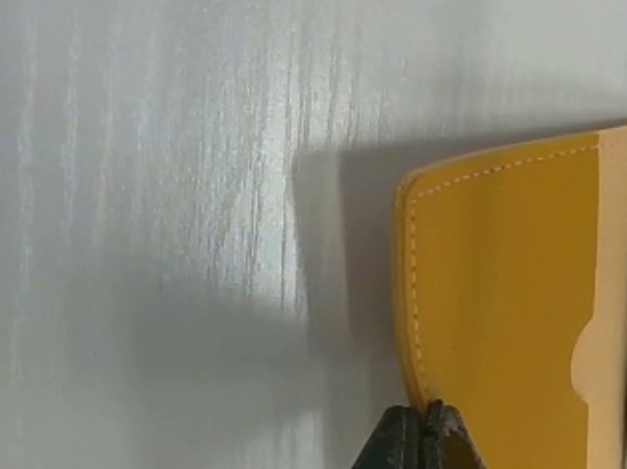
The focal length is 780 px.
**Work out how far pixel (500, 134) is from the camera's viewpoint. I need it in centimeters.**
15.9 centimetres

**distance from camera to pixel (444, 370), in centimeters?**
14.2 centimetres

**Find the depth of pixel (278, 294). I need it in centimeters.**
14.6 centimetres

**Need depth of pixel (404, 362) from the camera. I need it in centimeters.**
13.8 centimetres

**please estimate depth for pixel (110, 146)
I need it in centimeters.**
12.9 centimetres

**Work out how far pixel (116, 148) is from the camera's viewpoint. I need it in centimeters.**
13.0 centimetres

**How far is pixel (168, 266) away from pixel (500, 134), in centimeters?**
7.1 centimetres

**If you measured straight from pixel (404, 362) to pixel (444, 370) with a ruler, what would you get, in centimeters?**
0.9 centimetres

